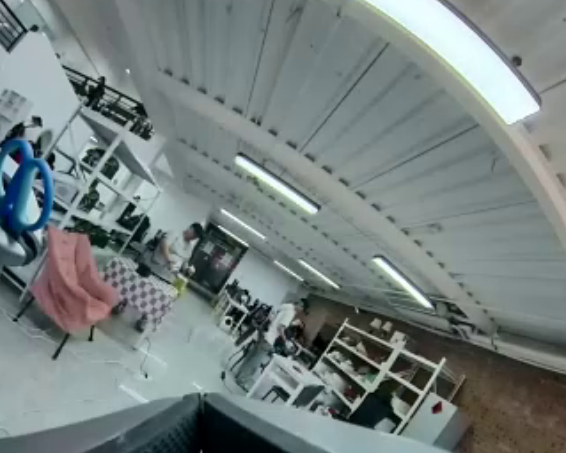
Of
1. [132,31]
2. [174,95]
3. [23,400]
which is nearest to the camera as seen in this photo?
[23,400]

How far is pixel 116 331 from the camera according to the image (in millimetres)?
2761

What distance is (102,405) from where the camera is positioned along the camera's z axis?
1.467 metres

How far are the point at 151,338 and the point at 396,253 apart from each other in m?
3.680

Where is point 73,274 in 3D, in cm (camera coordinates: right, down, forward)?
(-202.7, 44.3, 206.1)

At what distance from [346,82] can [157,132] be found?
3682mm

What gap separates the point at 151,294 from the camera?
2.788 m

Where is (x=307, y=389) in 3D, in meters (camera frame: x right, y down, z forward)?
(0.422, 2.127, 3.244)

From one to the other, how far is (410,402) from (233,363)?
337.1 centimetres

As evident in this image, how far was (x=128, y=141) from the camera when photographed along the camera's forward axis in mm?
2463

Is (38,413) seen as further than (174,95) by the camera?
No

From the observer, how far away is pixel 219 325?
627.6 cm

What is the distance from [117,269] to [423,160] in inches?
133.29

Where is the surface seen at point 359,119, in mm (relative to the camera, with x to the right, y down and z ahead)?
(711, -957, 2448)

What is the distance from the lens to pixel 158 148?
4428 millimetres

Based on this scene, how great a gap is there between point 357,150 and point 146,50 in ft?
8.855

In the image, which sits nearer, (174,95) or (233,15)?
(233,15)

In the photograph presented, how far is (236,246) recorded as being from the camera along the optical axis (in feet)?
21.413

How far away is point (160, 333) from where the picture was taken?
3.699 meters

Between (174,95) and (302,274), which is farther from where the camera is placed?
(302,274)

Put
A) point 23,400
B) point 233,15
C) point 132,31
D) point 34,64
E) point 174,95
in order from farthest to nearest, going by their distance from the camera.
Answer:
1. point 34,64
2. point 174,95
3. point 132,31
4. point 233,15
5. point 23,400

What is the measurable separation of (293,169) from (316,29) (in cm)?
177.6

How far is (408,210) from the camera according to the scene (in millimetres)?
3229
